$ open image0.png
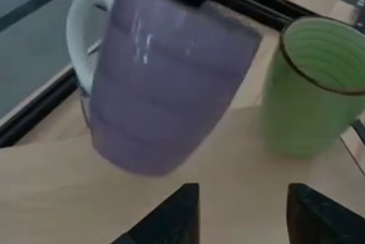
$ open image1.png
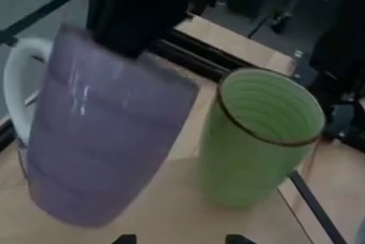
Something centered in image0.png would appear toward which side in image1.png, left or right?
Left.

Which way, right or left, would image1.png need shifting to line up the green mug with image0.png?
Right.

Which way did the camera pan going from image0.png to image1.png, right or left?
Right.

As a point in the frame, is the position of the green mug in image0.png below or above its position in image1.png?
Above.

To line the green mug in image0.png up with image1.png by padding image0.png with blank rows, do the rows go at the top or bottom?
Top.

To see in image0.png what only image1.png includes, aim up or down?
Up.

